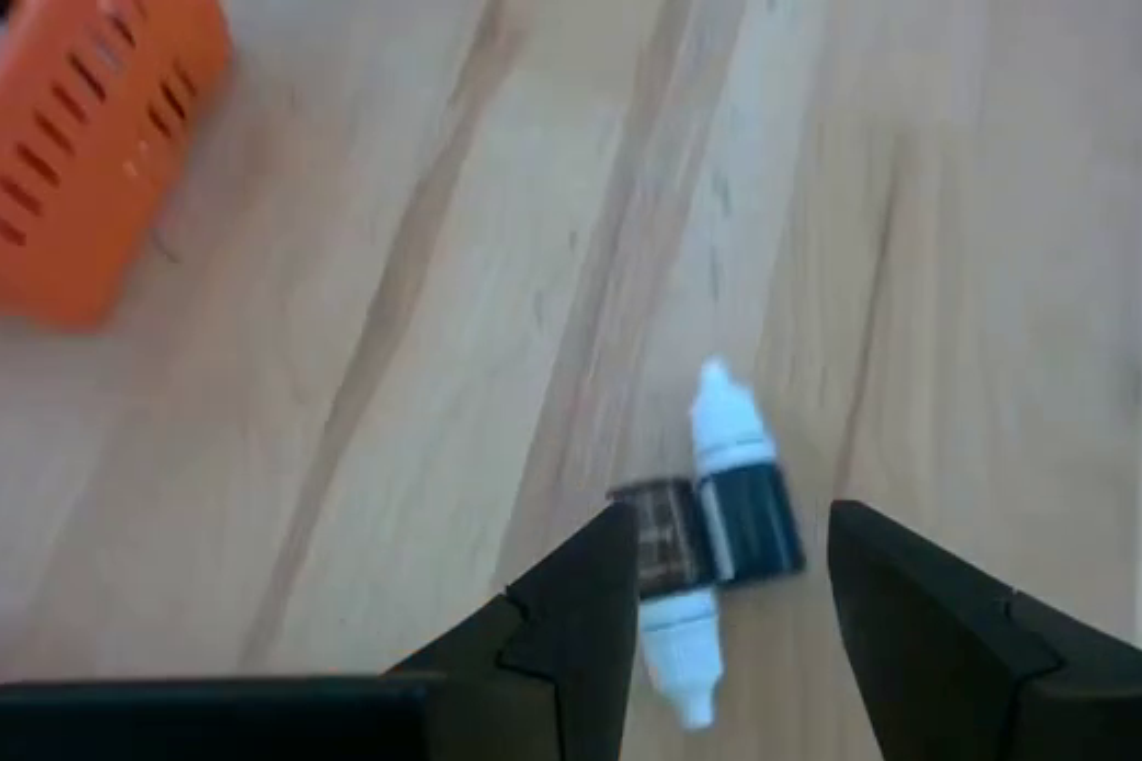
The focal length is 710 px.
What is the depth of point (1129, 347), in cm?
17.3
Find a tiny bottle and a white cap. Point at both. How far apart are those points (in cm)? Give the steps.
Tiny bottle: pixel (757, 549), depth ≈ 13.9 cm
White cap: pixel (680, 634), depth ≈ 13.5 cm
Difference in the image plane ≈ 2.2 cm
Depth difference = 13.9 - 13.5 = 0.4 cm
Distance = sqrt(difference in the image plane^2 + depth difference^2) = sqrt(2.2^2 + 0.4^2) = 2.2 cm
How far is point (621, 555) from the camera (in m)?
0.087
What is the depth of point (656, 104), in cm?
18.9
